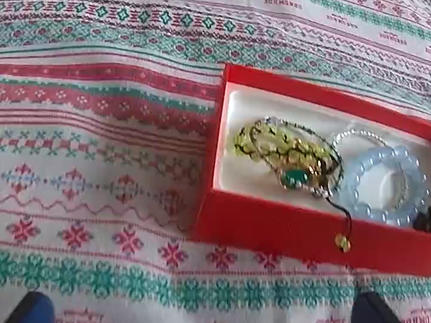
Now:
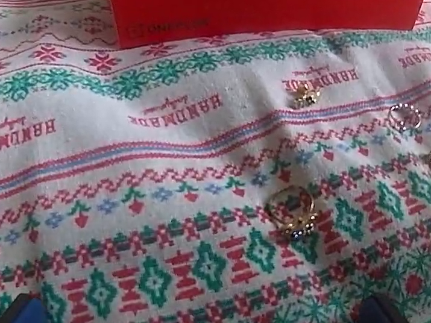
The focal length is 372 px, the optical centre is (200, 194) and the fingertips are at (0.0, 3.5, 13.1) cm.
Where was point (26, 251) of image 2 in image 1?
out of view
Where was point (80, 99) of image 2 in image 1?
[152, 316]
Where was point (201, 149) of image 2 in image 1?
out of view
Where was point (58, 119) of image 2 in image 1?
out of view
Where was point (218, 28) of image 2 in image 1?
[276, 249]
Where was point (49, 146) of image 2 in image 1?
out of view
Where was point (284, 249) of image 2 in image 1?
out of view
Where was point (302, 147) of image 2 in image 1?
out of view
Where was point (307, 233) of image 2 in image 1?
out of view
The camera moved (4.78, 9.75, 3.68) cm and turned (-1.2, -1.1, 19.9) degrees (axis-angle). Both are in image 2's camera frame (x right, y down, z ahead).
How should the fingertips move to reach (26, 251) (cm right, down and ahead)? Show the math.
Same point in image 1: out of view, so can't triangulate
Estimated depth ≈ 11.4 cm
Right of the camera ≈ -5.8 cm
Down from the camera ≈ 1.9 cm
From the fingertips = (right, down, depth) - fingertips = (-5.8, 1.9, 11.4) - (0.0, 3.5, 13.1) = (-5.8, -1.6, -1.7) cm
Between the fingers? no
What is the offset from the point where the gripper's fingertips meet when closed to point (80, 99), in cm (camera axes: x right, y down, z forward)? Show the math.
Same point in image 1: (152, 316)
Lens distortion: significant, but it mostly cancels in the depth
With the camera's turn undone = (152, 316) rotated by (1.2, 1.1, -19.9) degrees = (202, 315)
Disparity in y = 315 - 99 = 216 px
Pixels from centre = 315 - 194 = 121 px
Depth = (focal length · move down - pixels from centre · move ahead) / disparity = (372 · 9.75 - 121 · 3.68) / 216 = (3627 - 445.28) / 216 = 3181.72 / 216 = 14.7 cm
Right of the camera ≈ -5.0 cm
Down from the camera ≈ -4.0 cm
From the fingertips = (right, down, depth) - fingertips = (-5.0, -4.0, 14.7) - (0.0, 3.5, 13.1) = (-5.0, -7.5, 1.6) cm
Between the fingers? no
